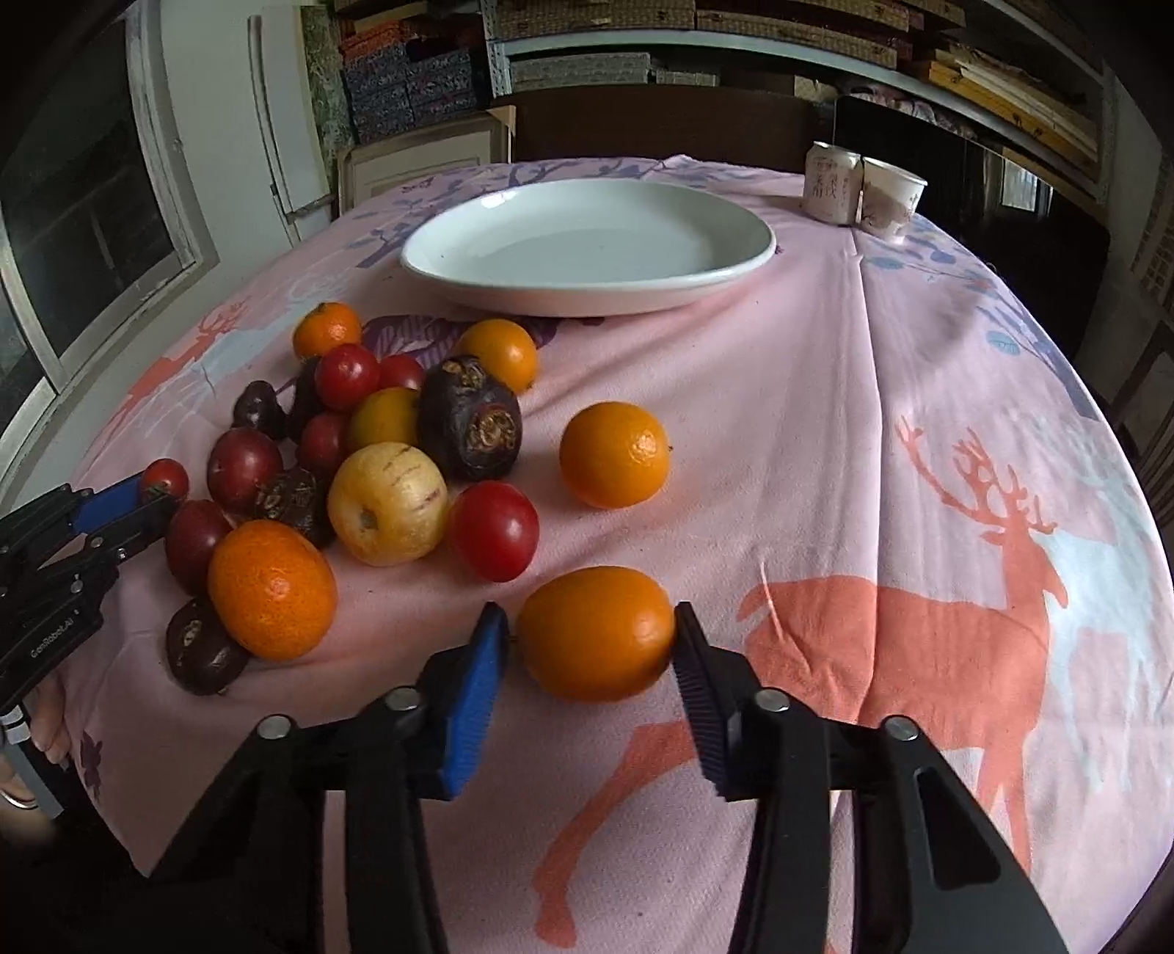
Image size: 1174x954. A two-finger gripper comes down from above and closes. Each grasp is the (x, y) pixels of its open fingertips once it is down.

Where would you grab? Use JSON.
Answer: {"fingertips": [[542, 484], [682, 459]]}

